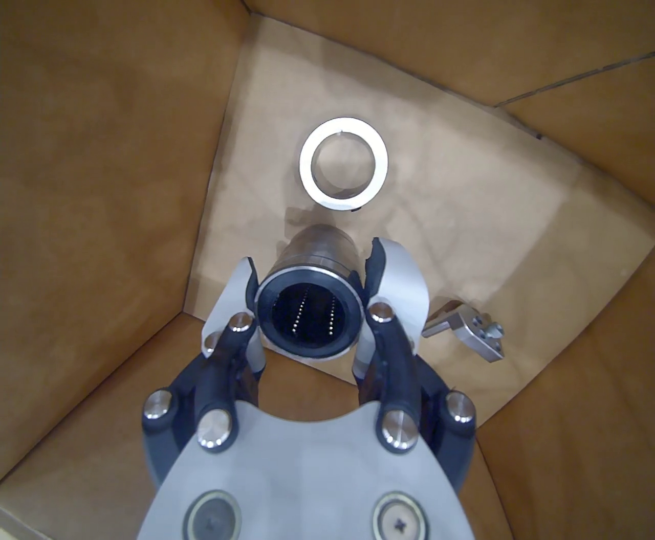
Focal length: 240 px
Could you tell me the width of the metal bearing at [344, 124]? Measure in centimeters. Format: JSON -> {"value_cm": 4.9}
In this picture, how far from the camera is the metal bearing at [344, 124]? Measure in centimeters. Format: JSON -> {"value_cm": 12.6}
